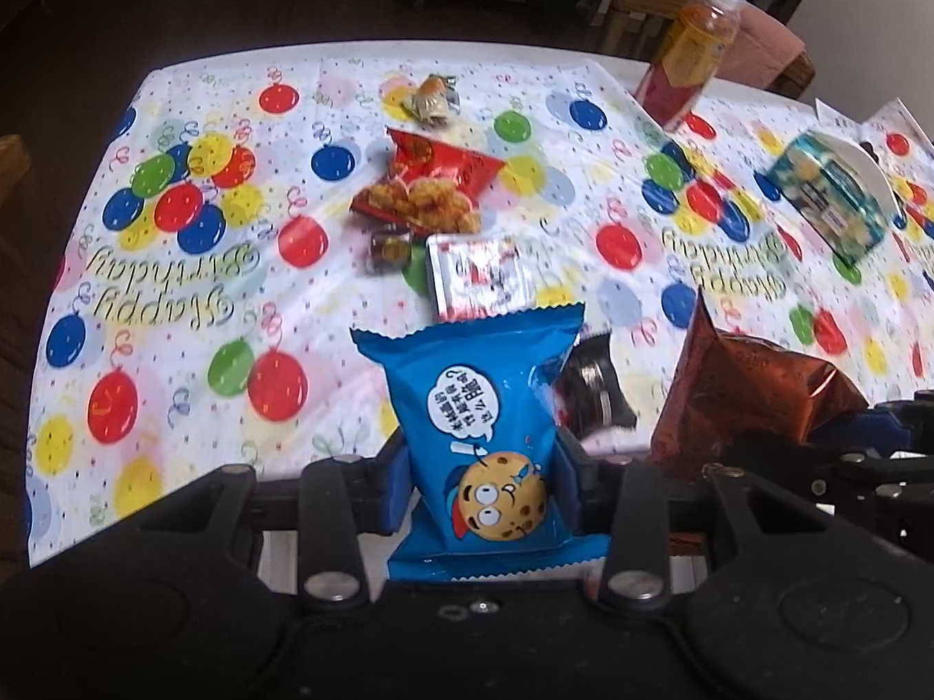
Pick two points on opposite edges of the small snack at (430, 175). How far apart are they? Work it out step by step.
Real size ≈ 7.0 cm
Endpoints: (411, 228), (442, 142)
Size in pixels = sqrt((442 - 411)^2 + (228 - 142)^2) = 91 px
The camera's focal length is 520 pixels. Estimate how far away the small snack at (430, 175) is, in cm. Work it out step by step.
Depth = focal length * real size / size in pixels = 520 * 7.0 / 91 = 40.0 cm
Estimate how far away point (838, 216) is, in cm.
48.8
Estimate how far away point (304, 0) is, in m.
1.72
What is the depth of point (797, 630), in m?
0.04
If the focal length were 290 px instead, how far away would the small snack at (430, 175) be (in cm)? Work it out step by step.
Depth = focal length * real size / size in pixels = 290 * 7.0 / 91 = 22.3 cm
